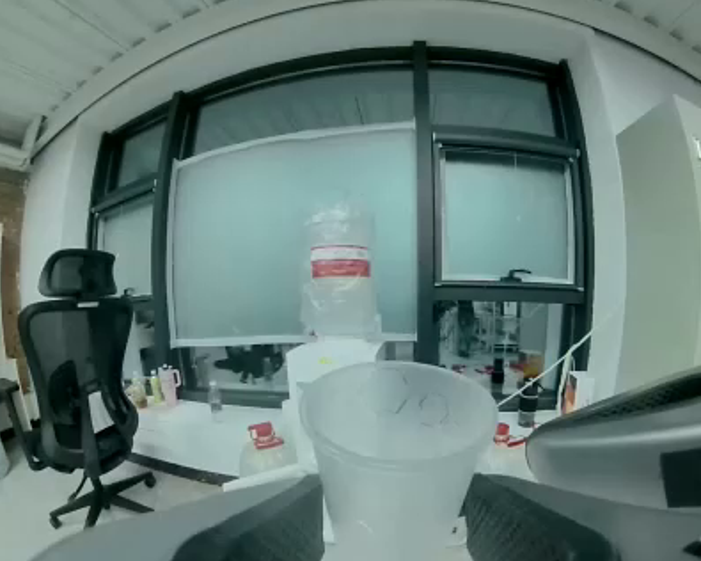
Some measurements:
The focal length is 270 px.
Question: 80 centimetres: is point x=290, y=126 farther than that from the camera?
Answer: Yes

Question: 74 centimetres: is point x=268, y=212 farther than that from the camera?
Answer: Yes

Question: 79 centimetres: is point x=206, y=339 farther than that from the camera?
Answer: Yes

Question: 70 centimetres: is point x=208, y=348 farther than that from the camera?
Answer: Yes

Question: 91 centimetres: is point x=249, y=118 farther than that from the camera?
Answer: Yes

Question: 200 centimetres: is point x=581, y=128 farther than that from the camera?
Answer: No

